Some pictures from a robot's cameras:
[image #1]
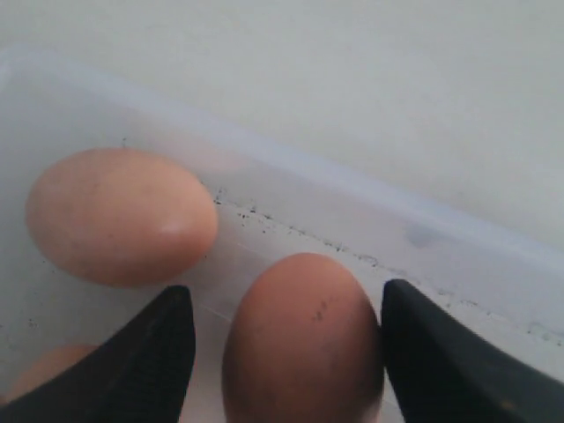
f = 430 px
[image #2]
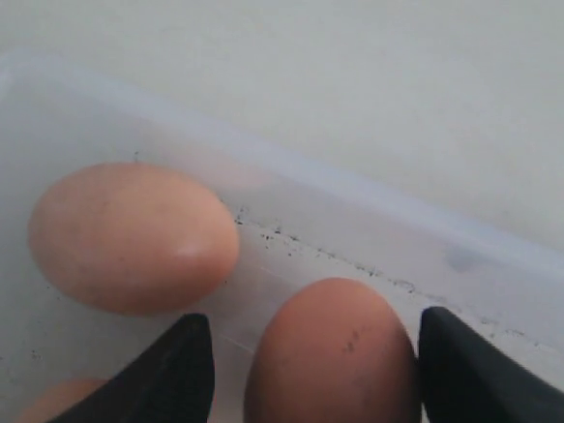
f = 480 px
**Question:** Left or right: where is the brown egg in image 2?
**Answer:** Left.

